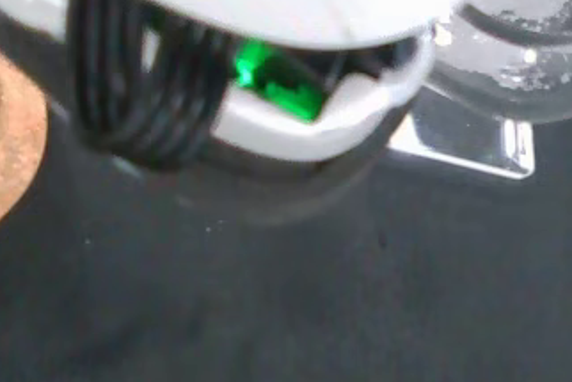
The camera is 285mm above the table.
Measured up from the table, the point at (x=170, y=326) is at 0mm.
